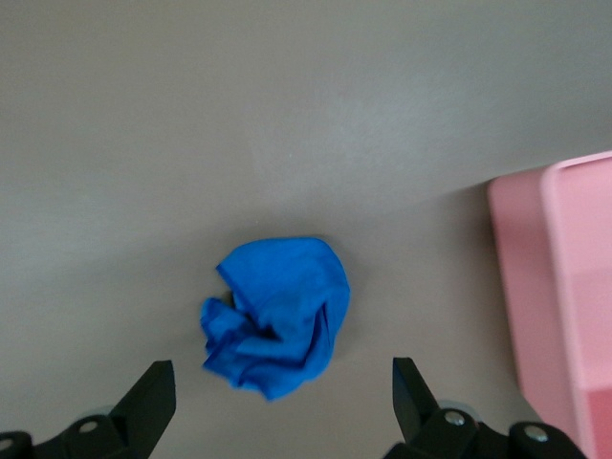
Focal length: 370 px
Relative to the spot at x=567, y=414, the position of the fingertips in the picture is higher.
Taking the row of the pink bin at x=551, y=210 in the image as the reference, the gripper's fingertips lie below it.
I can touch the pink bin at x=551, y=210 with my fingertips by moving 17 cm to the right, 6 cm up and 8 cm forward.
